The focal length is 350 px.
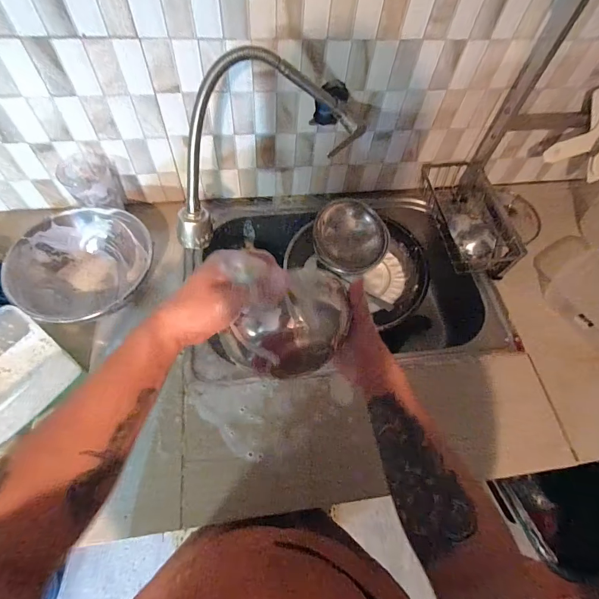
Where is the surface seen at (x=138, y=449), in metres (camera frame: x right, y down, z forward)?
(-0.235, 0.218, 0.507)

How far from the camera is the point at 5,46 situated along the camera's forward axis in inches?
18.00

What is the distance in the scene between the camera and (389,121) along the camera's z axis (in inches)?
24.81

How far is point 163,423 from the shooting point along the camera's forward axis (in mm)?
528

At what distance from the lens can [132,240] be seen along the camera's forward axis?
2.084ft

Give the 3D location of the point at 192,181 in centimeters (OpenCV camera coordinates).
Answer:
(-14.0, -15.3, 45.2)

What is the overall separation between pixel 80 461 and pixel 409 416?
0.31 m

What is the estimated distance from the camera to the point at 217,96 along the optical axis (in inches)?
21.77

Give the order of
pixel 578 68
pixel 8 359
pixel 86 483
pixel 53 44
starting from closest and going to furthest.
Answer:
pixel 86 483, pixel 53 44, pixel 8 359, pixel 578 68

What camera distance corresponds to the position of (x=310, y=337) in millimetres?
373

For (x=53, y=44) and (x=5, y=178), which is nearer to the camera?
(x=53, y=44)

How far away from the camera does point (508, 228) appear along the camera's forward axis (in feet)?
2.09

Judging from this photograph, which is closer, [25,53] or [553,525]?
[25,53]

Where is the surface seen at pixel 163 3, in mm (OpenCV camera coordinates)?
(-173, -376, 442)

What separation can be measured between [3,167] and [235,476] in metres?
0.64

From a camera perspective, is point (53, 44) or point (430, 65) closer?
point (53, 44)

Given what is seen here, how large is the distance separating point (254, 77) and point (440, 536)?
24.87 inches

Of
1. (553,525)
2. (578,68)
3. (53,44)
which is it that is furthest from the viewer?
(553,525)

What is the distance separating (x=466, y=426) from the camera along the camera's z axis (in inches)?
23.22

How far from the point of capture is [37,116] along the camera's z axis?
1.753 ft

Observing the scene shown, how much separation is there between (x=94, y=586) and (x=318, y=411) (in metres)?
1.10

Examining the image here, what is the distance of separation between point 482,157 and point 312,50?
0.39m

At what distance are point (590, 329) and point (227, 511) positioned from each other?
0.68 m
